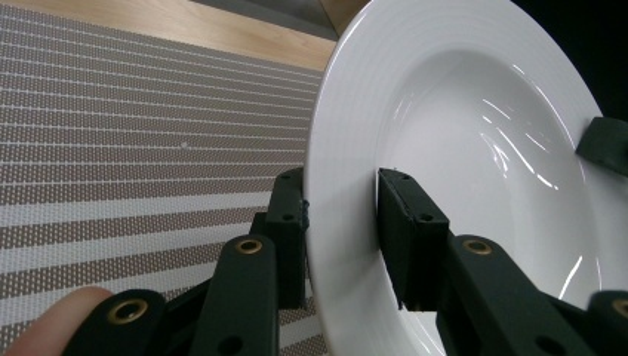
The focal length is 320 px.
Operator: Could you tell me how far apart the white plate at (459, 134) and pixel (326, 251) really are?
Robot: 11.5cm.
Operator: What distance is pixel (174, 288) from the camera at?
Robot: 17.2cm.
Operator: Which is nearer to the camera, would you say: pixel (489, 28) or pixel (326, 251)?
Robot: Pixel (326, 251).
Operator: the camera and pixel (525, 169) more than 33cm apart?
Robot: No.
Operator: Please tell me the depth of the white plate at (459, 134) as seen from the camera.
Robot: 16.6cm.
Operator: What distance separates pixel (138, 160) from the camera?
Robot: 20.1cm.
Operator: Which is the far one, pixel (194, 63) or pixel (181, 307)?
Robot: Pixel (194, 63).
